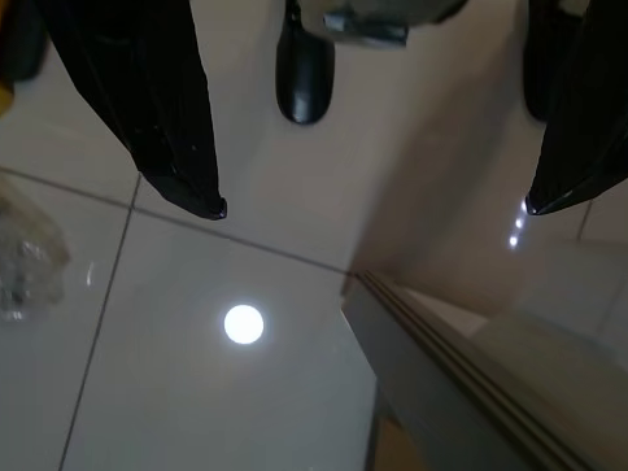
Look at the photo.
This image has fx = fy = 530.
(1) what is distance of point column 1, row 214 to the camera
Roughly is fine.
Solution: About 59 centimetres
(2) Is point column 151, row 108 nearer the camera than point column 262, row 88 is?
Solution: Yes
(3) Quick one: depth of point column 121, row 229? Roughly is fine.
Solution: About 65 centimetres
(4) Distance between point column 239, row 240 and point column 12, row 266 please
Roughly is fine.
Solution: About 26 centimetres
